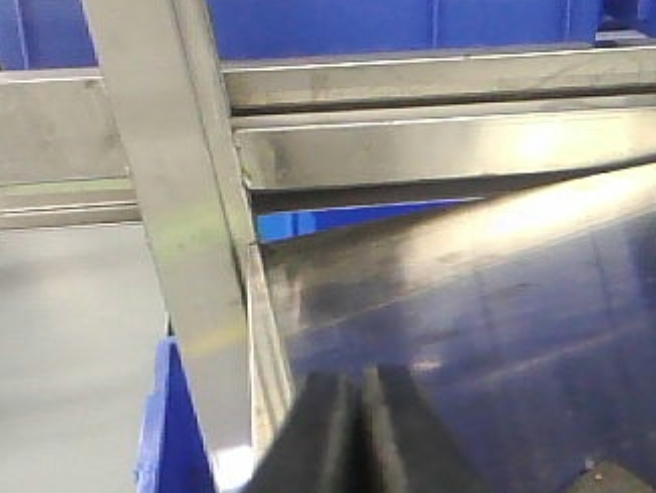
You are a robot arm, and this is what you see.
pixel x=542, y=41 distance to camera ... 28.4 in
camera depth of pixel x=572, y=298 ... 19.0 in
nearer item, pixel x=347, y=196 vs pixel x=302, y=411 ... pixel x=302, y=411
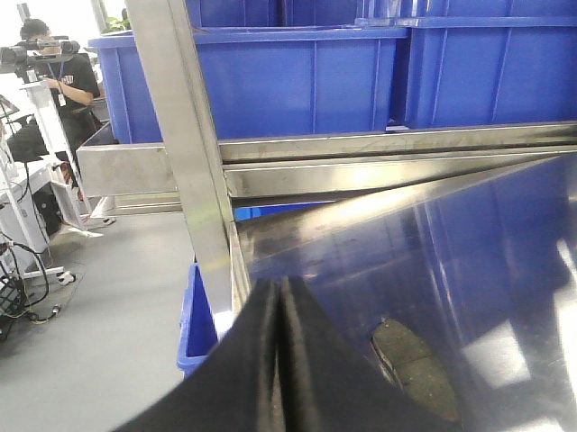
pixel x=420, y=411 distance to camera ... 2.5 in
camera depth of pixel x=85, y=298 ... 80.1 in
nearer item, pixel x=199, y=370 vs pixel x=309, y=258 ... pixel x=199, y=370
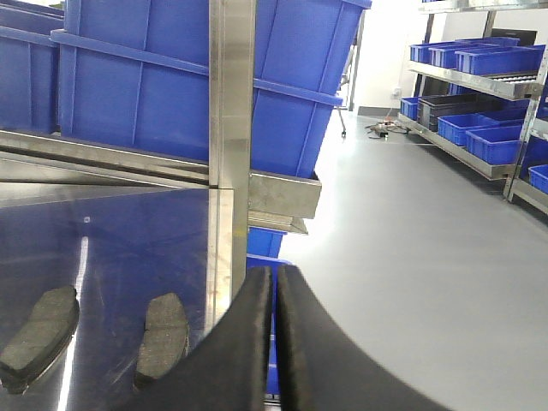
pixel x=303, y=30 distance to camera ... 26.7 in
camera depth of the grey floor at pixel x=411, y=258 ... 84.0 in
